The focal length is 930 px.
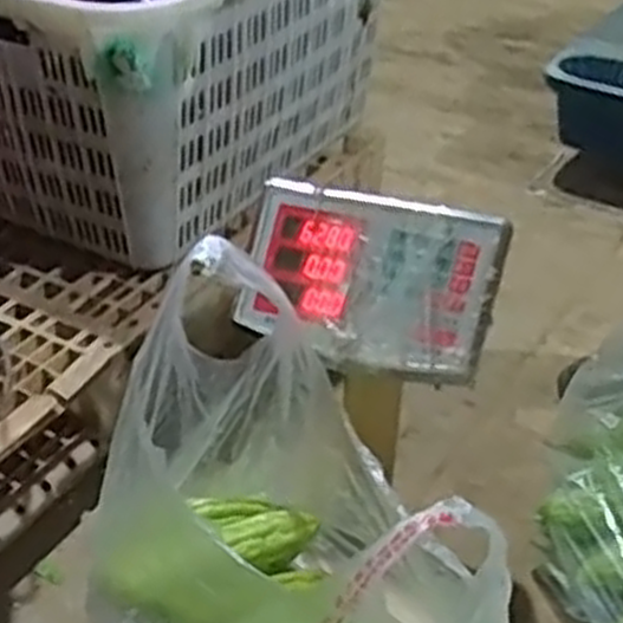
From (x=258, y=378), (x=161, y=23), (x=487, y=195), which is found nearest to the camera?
(x=258, y=378)

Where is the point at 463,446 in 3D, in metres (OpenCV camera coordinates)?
(0.195, 0.176, 1.225)

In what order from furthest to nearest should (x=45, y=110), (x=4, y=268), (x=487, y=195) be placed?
(x=487, y=195) → (x=4, y=268) → (x=45, y=110)

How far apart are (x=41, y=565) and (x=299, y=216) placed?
1.615 ft

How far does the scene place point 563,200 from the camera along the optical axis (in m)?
1.776

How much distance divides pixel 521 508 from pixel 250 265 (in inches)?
23.90

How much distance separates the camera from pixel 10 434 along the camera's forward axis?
99.6 cm

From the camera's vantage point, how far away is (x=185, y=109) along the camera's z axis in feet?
3.724

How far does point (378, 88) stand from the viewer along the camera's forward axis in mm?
2073

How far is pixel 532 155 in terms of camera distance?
1897 mm

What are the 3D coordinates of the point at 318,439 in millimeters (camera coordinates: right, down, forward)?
(6, 109, 792)

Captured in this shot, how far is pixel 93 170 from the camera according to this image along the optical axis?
3.879 feet

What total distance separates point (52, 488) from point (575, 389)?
621 mm

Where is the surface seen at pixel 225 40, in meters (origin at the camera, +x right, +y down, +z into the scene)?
(-0.106, -0.323, 1.155)

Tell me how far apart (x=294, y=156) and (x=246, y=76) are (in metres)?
0.234

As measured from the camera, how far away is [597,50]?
177.1cm

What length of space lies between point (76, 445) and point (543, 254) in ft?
2.882

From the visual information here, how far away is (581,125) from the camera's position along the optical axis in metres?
1.760

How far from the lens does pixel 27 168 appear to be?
1239mm

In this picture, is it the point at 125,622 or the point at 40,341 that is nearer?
the point at 125,622

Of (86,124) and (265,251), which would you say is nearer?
(265,251)

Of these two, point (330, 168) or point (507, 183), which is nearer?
point (330, 168)

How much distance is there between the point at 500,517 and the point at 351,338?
384 millimetres
